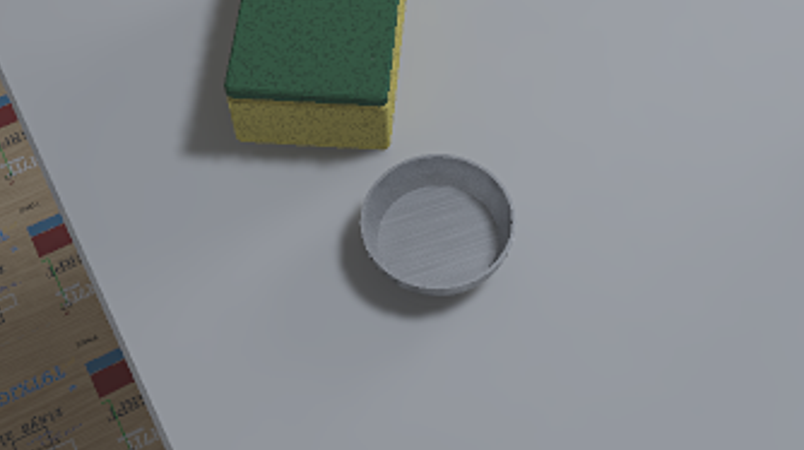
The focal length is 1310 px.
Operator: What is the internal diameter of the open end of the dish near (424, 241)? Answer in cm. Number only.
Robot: 5.0
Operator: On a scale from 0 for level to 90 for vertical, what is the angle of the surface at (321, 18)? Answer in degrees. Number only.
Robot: 0
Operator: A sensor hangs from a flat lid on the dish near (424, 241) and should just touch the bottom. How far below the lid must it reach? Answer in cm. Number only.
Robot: 1.3
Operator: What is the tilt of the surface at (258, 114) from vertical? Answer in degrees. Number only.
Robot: 1
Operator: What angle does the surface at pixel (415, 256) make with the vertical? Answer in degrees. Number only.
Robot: 90
